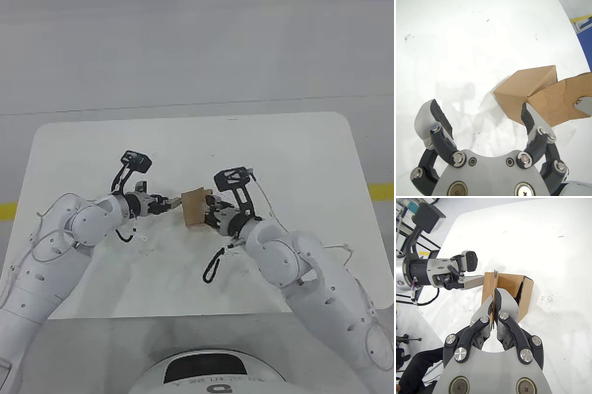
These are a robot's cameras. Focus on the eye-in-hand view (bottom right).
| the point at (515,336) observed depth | 68 millimetres |
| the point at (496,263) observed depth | 287 millimetres |
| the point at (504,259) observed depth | 277 millimetres |
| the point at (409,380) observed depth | 575 millimetres |
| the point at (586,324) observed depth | 156 millimetres |
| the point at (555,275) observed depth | 199 millimetres |
